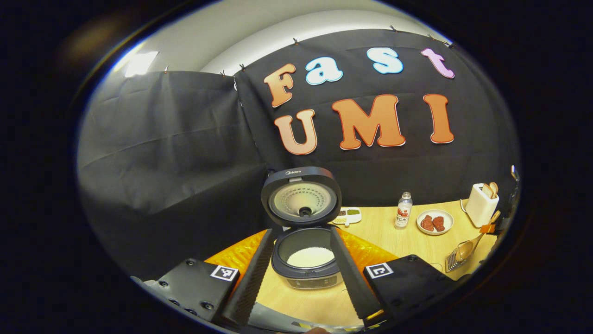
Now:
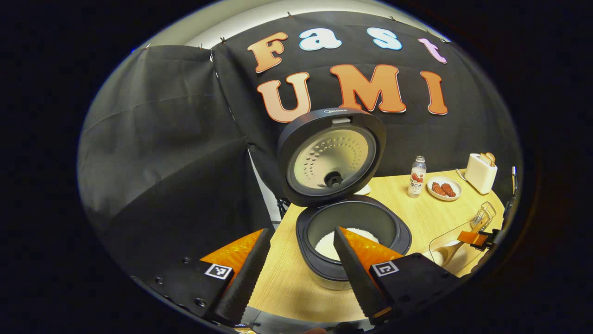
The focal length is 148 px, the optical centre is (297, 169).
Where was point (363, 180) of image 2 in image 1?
[332, 214]
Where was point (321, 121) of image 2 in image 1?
[282, 180]
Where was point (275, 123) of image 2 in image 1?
[290, 154]
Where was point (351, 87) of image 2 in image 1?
[351, 124]
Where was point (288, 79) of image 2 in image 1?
[298, 115]
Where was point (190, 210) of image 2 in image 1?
[213, 218]
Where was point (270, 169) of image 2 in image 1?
hidden
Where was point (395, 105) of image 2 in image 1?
[394, 138]
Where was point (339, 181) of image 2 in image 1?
[309, 213]
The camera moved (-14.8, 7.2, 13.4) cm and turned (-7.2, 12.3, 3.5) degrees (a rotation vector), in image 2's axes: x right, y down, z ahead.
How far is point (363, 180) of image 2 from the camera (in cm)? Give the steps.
Same point in image 1: (332, 214)
Lens distortion: too large to triangulate
Estimated depth ≈ 34.9 cm
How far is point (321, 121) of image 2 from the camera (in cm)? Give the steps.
Same point in image 1: (282, 180)
Lens distortion: too large to triangulate
Estimated depth ≈ 20.9 cm
